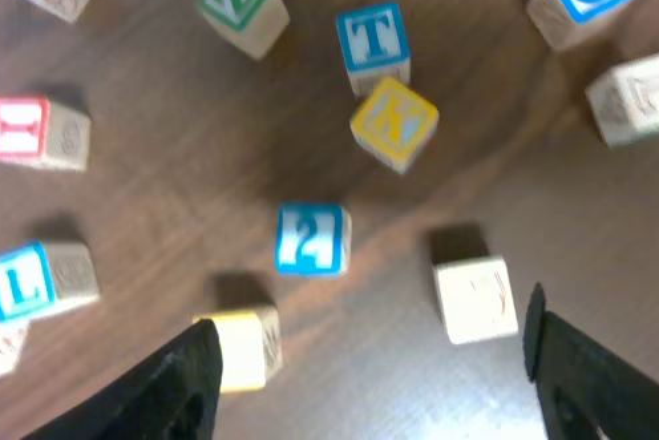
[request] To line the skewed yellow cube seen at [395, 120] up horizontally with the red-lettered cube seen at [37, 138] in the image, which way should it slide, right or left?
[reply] left
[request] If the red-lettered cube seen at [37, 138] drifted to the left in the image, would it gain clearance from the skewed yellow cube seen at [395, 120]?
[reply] yes
